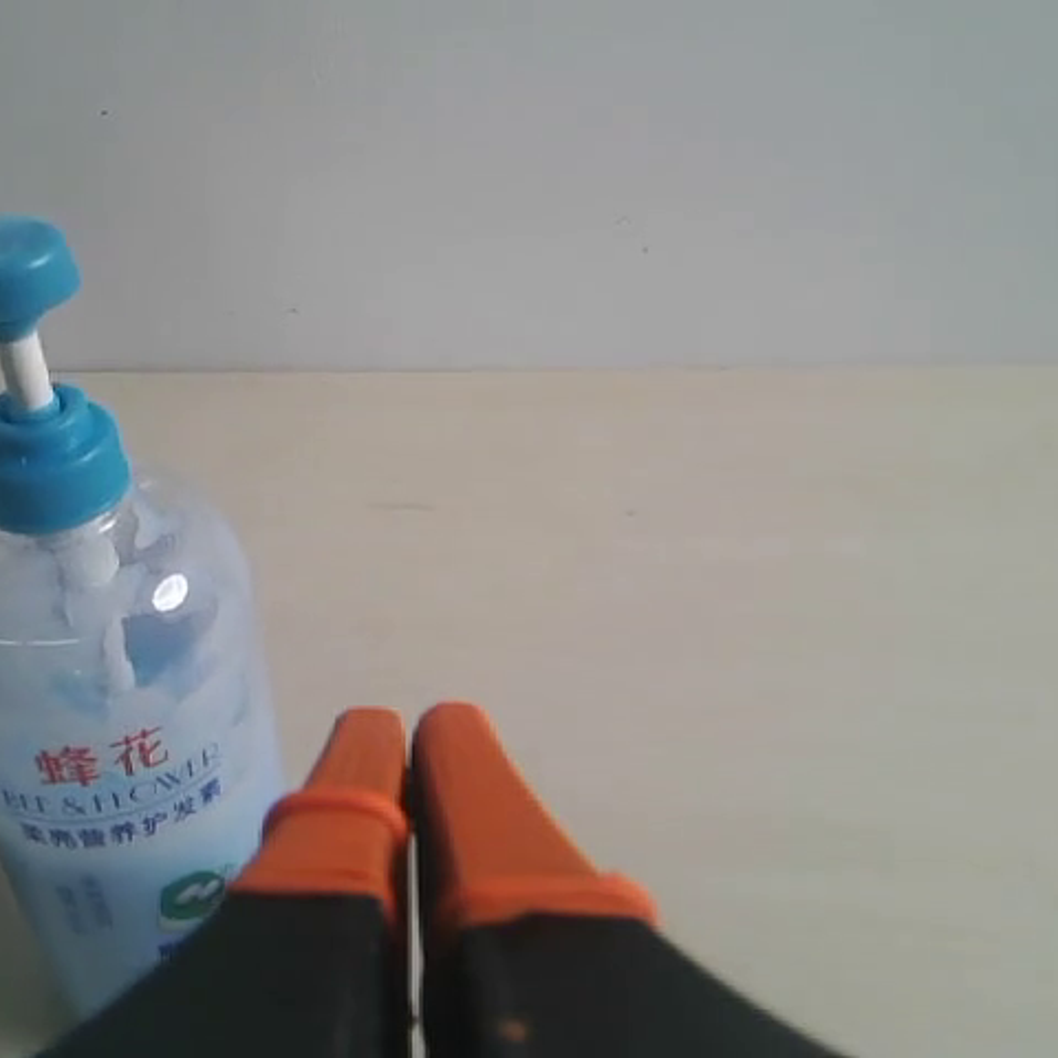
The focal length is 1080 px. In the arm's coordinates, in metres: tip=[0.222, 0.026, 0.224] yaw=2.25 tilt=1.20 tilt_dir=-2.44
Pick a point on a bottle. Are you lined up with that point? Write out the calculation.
Bottle: at (104, 706)
Spot straight below the gripper: below the picture
Offset right in the picture ≈ -0.074 m
Offset up in the picture ≈ 0.091 m
Picture right, in the arm's axes = (cos(yaw), sin(yaw)) = (cos(2.25), sin(2.25)) = (-0.628, 0.778)
Picture up, in the arm's axes = (-sin(yaw), cos(yaw)) = (-0.778, -0.628)
Move = offset right × picture right + offset up × picture up = -0.074 × (-0.628, 0.778) + 0.091 × (-0.778, -0.628) = (-0.024, -0.115) m
Goal = tip + move = (0.222, 0.026) + (-0.024, -0.115) = (0.198, -0.089) m
Distance to move = √((-0.024)² + (-0.115)²) = 0.117 m
Lined up (within 0.02 m)? 0.117 ≥ 0.02, so no
